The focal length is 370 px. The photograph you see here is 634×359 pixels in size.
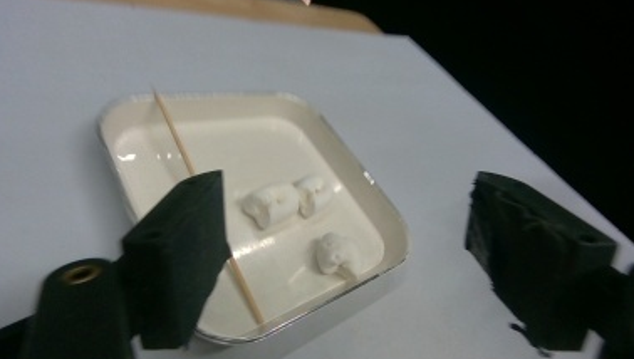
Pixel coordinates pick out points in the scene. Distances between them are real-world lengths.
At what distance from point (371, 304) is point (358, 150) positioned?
13.5cm

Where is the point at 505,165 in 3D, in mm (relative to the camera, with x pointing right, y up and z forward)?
(211, 16, 408)

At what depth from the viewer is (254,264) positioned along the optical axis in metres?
0.188

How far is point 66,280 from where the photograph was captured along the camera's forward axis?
0.060 meters

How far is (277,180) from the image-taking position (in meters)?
0.236

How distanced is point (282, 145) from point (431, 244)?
129 millimetres

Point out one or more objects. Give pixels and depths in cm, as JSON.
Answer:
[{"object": "skewer", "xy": [181, 148], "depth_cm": 21.7}, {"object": "tray", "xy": [378, 212], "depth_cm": 24.2}]

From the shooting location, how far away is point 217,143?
0.235 m

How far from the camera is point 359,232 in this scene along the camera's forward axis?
0.235m

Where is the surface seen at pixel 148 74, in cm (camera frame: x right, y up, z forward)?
(-11.8, 7.3, 25.3)

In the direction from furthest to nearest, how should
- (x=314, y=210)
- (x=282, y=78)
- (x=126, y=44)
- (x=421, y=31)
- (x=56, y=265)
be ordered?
(x=421, y=31), (x=282, y=78), (x=126, y=44), (x=314, y=210), (x=56, y=265)

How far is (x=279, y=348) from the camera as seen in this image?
16.6 cm

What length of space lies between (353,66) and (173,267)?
374 millimetres

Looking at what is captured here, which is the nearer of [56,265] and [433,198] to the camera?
[56,265]

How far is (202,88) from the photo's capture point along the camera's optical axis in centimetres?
26.8

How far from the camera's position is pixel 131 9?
299 millimetres

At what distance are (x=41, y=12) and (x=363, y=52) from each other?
1.040 ft

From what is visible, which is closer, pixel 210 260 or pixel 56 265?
pixel 210 260
